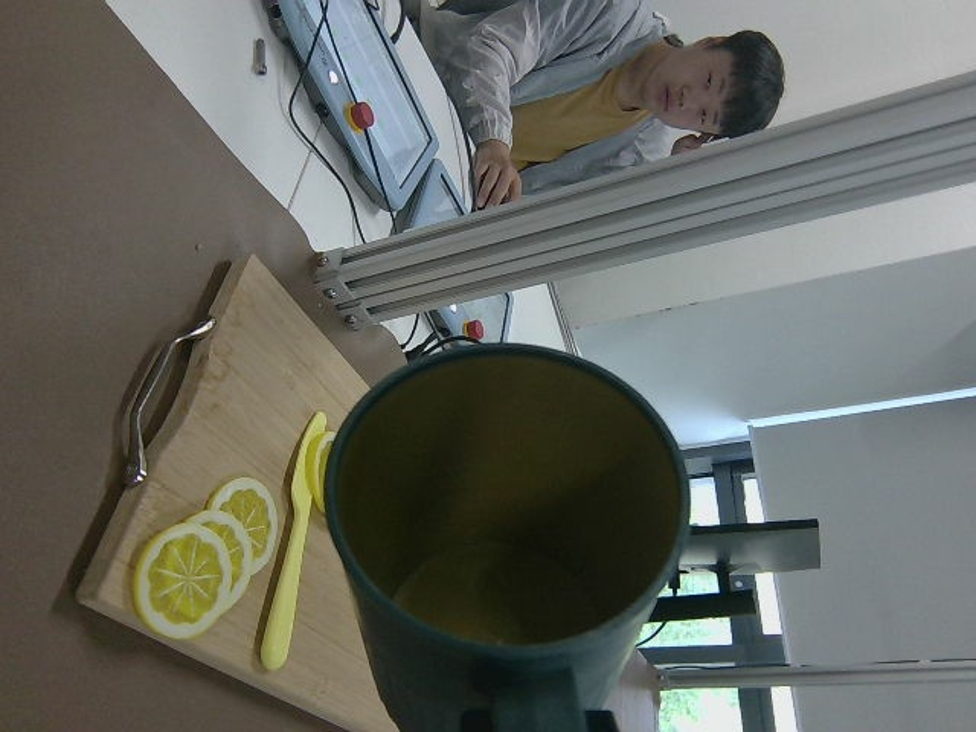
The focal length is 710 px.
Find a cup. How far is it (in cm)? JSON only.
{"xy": [504, 609], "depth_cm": 20.8}
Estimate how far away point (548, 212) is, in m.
0.494
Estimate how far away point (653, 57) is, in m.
1.432
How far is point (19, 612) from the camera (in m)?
0.313
